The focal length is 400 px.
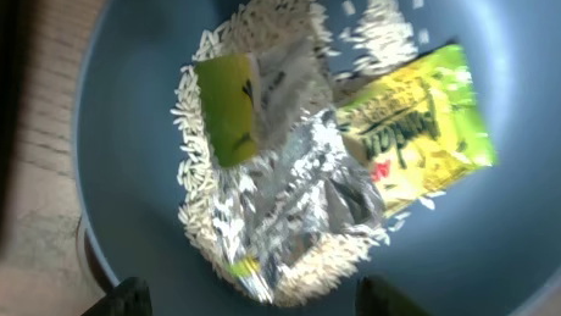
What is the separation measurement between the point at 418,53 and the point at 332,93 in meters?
0.041

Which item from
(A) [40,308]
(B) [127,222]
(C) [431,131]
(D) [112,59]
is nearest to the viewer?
(D) [112,59]

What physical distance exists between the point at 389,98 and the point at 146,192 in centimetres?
10.4

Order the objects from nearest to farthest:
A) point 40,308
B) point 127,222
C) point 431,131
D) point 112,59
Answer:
point 112,59 < point 127,222 < point 431,131 < point 40,308

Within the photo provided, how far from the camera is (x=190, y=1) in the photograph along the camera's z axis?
13.4 cm

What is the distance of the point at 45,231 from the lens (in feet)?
0.566

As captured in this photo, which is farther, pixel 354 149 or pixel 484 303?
pixel 484 303

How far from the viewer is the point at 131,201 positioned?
143mm

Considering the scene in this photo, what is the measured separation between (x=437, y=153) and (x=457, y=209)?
0.053 m

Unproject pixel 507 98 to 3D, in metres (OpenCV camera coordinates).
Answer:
(0.099, -0.026, 0.179)

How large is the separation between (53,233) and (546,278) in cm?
21.6

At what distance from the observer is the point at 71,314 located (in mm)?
190

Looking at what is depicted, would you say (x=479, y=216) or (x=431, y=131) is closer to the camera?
(x=431, y=131)

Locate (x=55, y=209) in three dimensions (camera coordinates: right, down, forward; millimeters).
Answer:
(-100, 23, 170)

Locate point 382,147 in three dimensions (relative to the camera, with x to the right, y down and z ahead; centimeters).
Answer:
(3.9, -0.4, 15.8)

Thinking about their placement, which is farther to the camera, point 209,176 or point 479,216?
point 479,216

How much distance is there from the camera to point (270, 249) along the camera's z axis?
0.142 metres

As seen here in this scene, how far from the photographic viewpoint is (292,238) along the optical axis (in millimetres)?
142

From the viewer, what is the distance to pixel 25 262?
17.6 cm

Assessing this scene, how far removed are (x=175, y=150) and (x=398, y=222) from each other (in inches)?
4.55

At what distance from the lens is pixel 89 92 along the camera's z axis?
10.9 centimetres

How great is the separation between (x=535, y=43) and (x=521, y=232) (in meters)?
0.081

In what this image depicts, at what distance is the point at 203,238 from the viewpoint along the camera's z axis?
17.5cm
